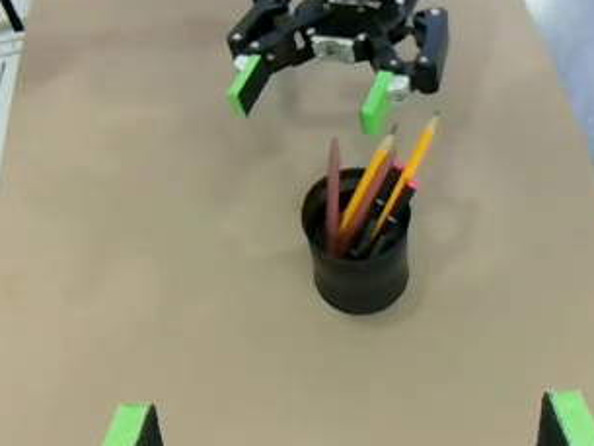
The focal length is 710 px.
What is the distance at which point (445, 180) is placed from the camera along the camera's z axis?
0.65m

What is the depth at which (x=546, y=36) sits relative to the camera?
1.98m

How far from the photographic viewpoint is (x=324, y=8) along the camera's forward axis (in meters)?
0.48

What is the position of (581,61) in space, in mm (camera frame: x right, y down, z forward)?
(833, -477, 1924)

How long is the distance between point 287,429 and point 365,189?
199 millimetres

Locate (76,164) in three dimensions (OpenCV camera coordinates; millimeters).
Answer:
(-229, -60, 708)

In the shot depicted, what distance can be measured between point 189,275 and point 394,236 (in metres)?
0.20

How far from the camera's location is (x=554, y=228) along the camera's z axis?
1.997 feet

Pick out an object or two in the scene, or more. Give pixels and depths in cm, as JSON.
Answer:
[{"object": "pens", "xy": [365, 185], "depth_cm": 53.0}]

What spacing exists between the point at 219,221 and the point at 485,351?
269 mm

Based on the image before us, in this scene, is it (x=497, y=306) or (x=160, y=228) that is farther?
(x=160, y=228)

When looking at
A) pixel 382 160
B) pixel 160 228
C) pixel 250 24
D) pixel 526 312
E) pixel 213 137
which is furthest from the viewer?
pixel 213 137

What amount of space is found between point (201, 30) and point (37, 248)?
0.31 metres

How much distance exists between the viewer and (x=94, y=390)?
0.58 m

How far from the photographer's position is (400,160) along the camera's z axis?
2.187 ft

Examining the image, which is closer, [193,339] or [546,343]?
[546,343]

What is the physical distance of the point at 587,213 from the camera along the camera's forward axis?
612 mm

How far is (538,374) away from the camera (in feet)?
1.78
